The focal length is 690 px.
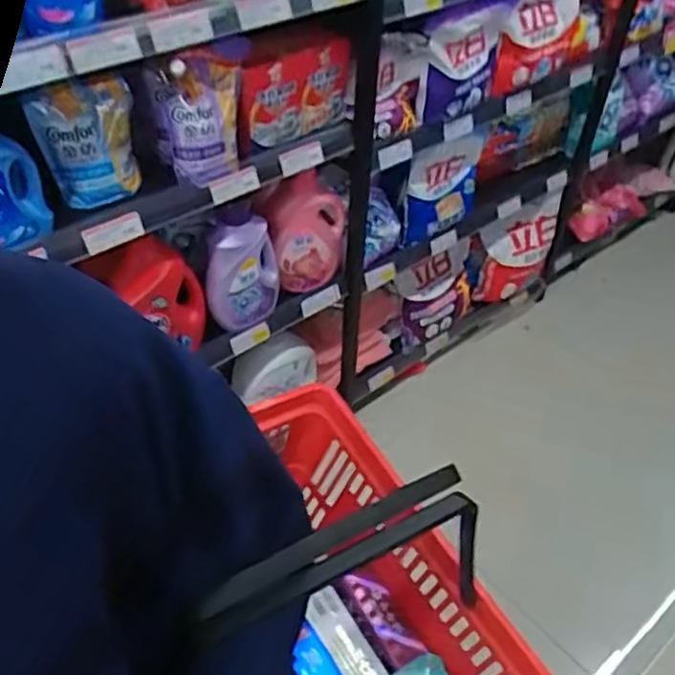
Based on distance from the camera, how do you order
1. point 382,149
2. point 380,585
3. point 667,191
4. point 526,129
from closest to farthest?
point 380,585, point 382,149, point 526,129, point 667,191

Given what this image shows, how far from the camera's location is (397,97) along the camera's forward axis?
4.557 ft

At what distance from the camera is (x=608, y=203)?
7.580 ft

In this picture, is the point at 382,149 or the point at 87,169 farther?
the point at 382,149

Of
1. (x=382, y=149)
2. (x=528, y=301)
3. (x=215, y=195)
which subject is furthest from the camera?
(x=528, y=301)

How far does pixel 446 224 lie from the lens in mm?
1696

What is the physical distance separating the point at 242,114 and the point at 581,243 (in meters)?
1.555

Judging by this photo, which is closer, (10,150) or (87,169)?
(10,150)

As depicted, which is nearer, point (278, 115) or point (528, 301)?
point (278, 115)

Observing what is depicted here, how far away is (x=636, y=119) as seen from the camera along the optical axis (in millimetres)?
2169

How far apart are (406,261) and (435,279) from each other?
284 millimetres

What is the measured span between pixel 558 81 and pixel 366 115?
63.8 centimetres

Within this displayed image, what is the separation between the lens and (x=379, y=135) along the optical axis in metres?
1.392

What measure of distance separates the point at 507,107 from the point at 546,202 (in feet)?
1.648

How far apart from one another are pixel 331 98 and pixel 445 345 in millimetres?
947

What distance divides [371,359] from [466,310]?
0.307 m

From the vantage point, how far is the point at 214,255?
4.400ft

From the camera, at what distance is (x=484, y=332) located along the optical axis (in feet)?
7.225

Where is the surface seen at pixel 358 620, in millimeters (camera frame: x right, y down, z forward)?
(21, 290, 707)

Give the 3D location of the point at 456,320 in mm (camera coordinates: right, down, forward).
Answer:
(337, -47, 1947)

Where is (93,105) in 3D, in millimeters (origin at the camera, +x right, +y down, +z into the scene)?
(-362, -343, 1020)

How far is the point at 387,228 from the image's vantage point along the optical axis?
1581 mm

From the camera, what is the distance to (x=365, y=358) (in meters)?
1.998
